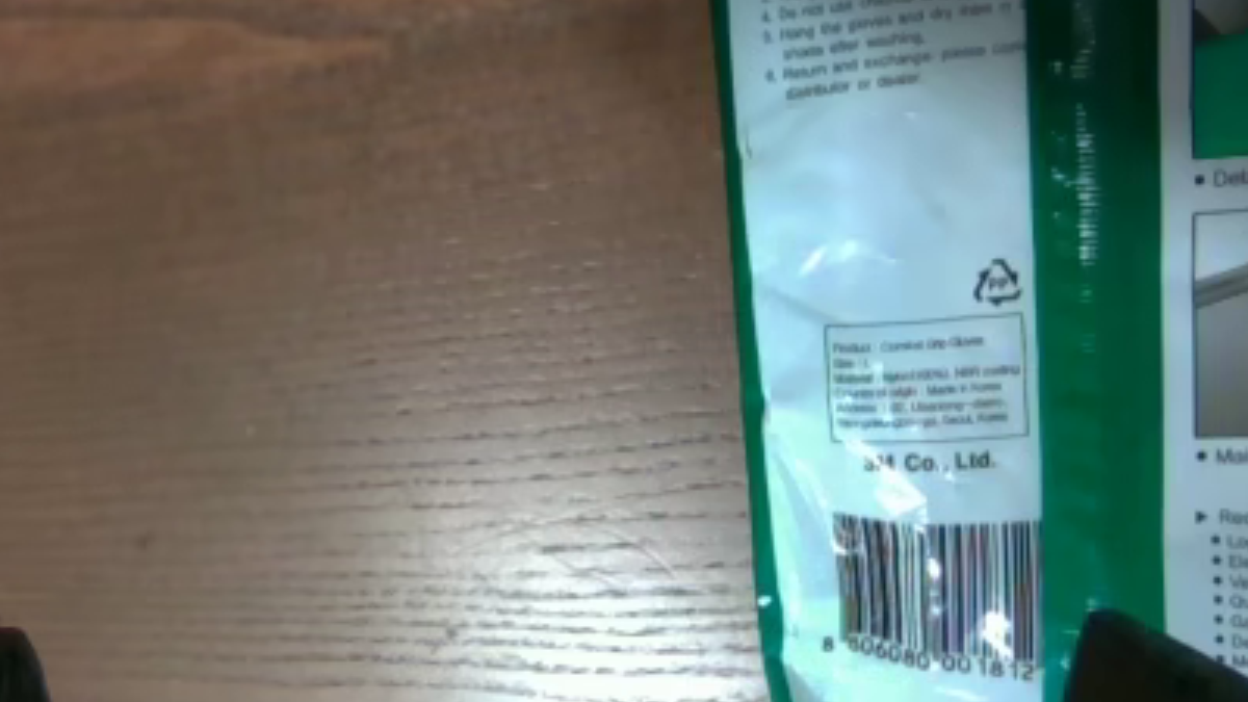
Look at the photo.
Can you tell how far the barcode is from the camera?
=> ~190 millimeters
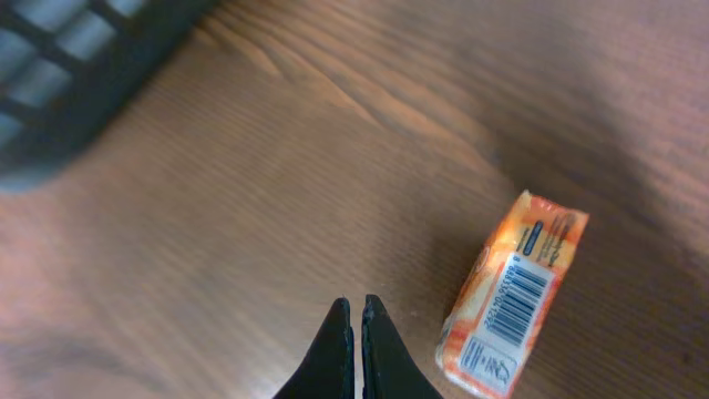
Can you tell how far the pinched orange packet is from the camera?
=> ~123 millimeters
